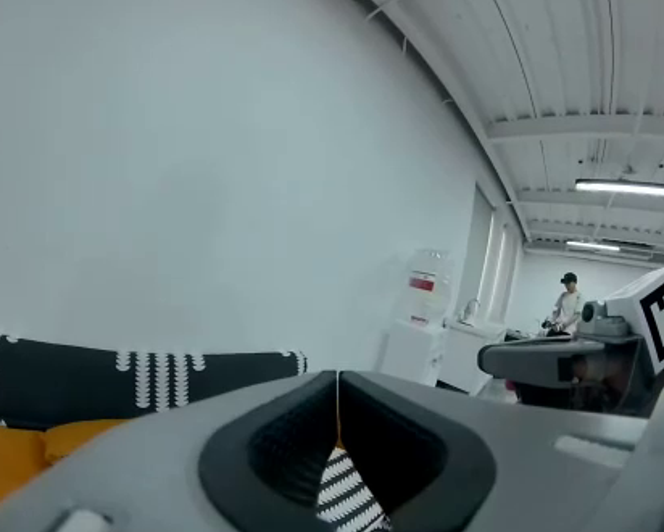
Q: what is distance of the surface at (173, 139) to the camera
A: Depth: 69 cm.
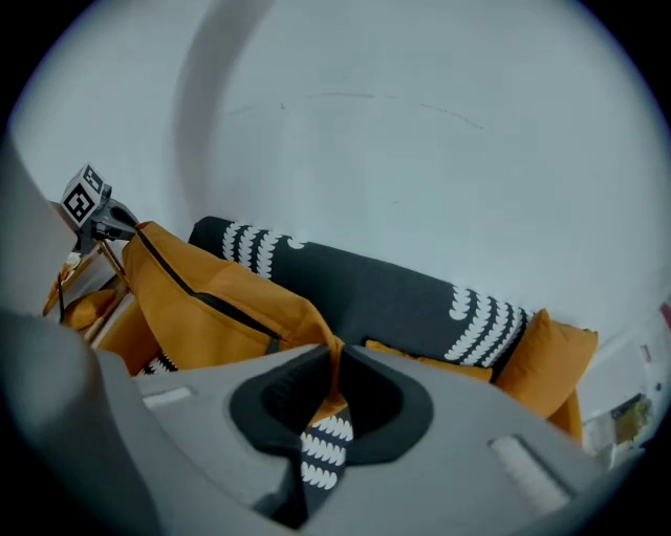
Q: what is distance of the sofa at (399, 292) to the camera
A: Depth: 32 cm.
